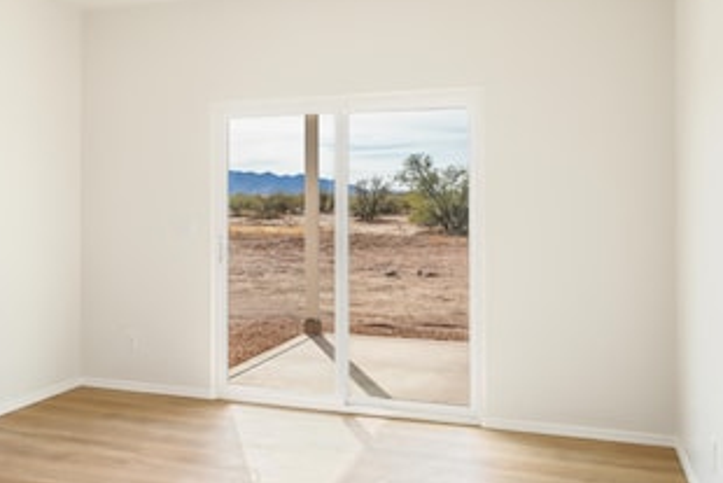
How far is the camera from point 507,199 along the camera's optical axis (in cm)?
428

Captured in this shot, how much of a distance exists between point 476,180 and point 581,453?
1.65m

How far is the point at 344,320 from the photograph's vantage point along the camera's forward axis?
15.3ft

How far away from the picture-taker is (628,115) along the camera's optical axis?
408cm

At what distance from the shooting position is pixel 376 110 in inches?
179

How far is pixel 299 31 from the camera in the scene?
4.60 meters

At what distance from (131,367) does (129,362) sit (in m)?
0.04

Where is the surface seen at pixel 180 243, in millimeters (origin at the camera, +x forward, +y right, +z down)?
(4923, -1301, 9)

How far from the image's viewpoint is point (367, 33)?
4475 mm

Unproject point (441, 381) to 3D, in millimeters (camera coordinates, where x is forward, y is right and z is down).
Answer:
(4663, 513, 903)

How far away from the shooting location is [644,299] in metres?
4.11

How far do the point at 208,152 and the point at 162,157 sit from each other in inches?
14.9

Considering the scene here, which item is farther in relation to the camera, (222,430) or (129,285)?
(129,285)

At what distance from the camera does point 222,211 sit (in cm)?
490

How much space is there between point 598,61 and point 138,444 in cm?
343

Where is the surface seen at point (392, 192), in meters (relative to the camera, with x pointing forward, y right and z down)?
(4.55, 0.20, -0.33)

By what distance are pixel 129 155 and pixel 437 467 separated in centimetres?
306

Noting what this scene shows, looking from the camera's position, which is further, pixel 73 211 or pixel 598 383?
pixel 73 211

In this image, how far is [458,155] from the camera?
175 inches

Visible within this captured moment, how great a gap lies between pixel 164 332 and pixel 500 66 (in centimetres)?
294
